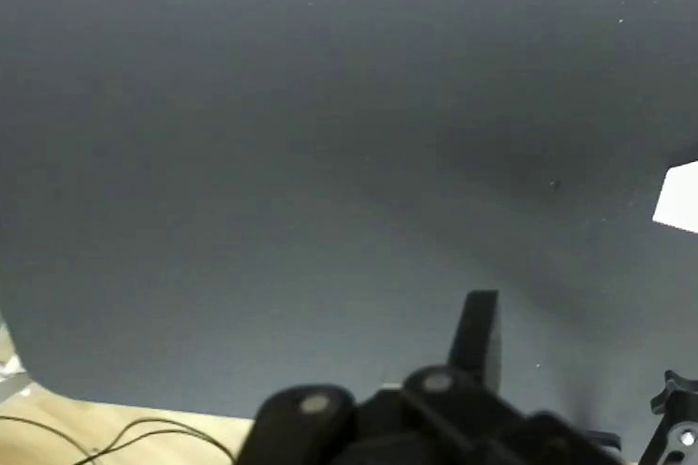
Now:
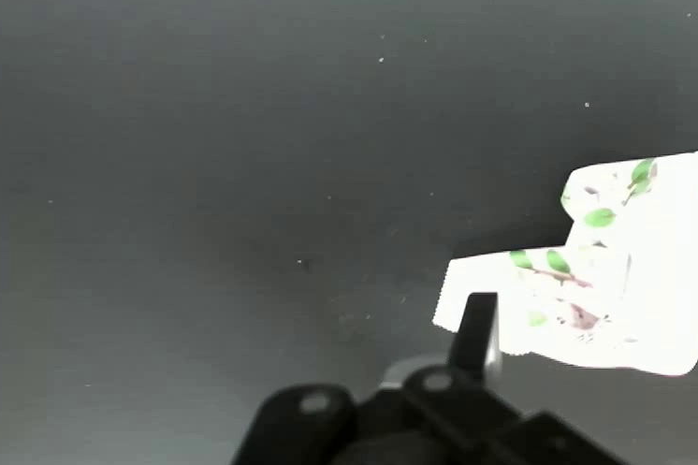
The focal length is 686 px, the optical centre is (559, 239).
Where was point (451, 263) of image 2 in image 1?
[669, 171]
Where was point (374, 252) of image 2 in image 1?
[608, 168]
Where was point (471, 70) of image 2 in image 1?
[688, 19]
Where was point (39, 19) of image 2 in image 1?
[363, 19]
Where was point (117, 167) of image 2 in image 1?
[416, 124]
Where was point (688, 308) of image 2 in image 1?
out of view
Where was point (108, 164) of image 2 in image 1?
[409, 122]
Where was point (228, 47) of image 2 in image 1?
[503, 23]
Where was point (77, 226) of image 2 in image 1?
[384, 173]
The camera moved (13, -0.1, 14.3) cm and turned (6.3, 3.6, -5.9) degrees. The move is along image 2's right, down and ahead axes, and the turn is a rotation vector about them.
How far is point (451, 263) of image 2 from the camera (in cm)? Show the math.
Match in image 1: (669, 171)
Lens distortion: small
Corrected for the turn = (669, 171) rotated by (-6.3, -3.6, 5.9) degrees = (627, 256)
Parallax in x = 627 − 451 = 176 px
Pixels from centre = 627 − 559 = 68 px
Depth = (focal length × move right − pixels from centre × move ahead) ÷ parallax = (686 × 13 − 68 × 14.3) ÷ 176 = (8918 − 972.4) ÷ 176 = 7945.6 ÷ 176 = 45.1 cm
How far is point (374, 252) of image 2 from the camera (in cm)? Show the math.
Match in image 1: (608, 168)
Lens distortion: small
Corrected for the turn = (608, 168) rotated by (-6.3, -3.6, 5.9) degrees = (568, 247)
Parallax in x = 568 − 374 = 194 px
Pixels from centre = 568 − 559 = 9 px
Depth = (focal length × move right − pixels from centre × move ahead) ÷ parallax = (686 × 13 − 9 × 14.3) ÷ 194 = (8918 − 128.7) ÷ 194 = 8789.3 ÷ 194 = 45.3 cm
